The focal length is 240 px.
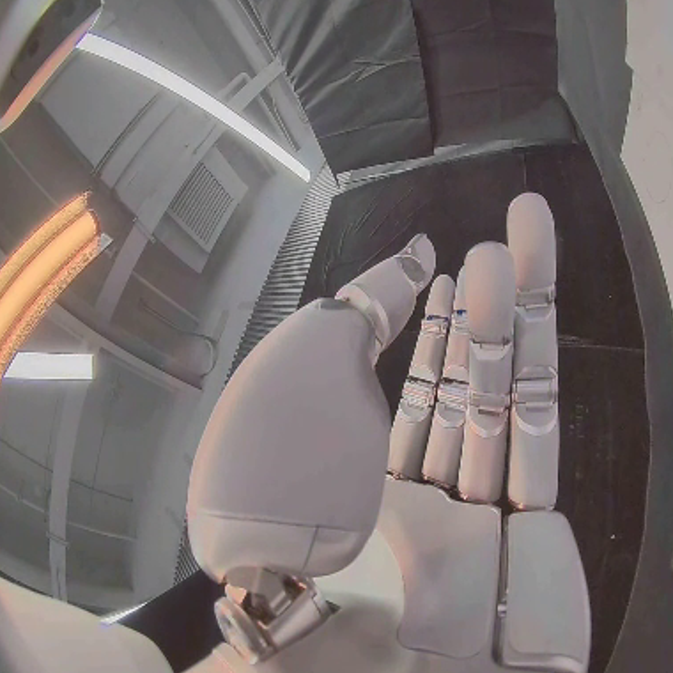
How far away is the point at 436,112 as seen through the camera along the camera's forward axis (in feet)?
2.935

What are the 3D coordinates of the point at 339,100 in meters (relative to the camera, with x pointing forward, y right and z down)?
(1.023, -0.022, -0.978)

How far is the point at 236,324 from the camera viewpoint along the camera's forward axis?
1654 millimetres

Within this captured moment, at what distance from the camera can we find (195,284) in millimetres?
1579

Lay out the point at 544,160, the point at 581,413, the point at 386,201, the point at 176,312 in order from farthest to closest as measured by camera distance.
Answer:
the point at 176,312, the point at 386,201, the point at 544,160, the point at 581,413

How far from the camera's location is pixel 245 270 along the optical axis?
1722mm

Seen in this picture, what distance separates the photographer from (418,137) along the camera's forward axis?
3.294 feet

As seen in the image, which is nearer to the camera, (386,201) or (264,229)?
(386,201)

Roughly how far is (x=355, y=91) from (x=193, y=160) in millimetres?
1150

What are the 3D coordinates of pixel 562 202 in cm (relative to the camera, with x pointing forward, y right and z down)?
(57.3, 81.1, -41.0)

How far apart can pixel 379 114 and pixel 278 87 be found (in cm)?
181.3

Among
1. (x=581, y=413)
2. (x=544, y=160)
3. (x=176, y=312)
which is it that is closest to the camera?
(x=581, y=413)

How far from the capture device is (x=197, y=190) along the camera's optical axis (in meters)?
1.514

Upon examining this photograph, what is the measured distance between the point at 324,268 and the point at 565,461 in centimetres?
114.6

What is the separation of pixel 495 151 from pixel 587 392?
0.945 metres

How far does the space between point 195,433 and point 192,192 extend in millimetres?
1349

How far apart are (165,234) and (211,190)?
43.4cm

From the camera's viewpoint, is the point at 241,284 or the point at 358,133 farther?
the point at 241,284

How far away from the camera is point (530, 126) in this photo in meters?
0.689

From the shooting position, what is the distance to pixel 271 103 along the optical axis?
2.025 meters

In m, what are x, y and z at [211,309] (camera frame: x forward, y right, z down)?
(1.610, -0.895, -0.156)

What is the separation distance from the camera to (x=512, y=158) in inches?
30.32

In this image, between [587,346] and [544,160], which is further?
[544,160]
